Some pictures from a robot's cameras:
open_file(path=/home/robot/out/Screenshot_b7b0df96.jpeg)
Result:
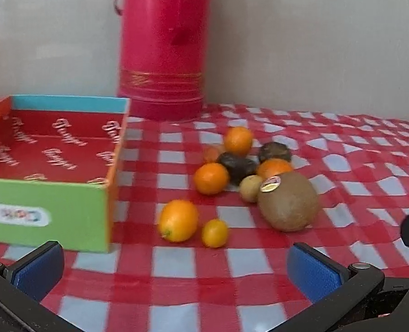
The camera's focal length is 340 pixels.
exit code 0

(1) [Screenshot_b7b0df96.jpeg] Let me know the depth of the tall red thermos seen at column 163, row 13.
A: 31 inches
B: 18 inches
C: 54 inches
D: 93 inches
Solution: B
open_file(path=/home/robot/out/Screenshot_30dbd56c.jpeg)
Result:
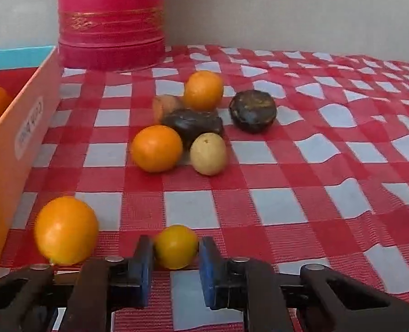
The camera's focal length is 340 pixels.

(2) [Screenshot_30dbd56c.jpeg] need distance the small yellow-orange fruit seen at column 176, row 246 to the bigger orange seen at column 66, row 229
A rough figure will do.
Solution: 2 inches.
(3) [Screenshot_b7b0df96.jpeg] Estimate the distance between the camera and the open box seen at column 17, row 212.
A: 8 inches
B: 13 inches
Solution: A
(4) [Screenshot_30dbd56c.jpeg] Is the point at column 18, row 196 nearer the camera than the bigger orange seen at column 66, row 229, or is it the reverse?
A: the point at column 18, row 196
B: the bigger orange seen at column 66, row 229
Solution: B
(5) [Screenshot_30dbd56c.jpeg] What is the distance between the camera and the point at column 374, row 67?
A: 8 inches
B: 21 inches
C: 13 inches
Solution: B
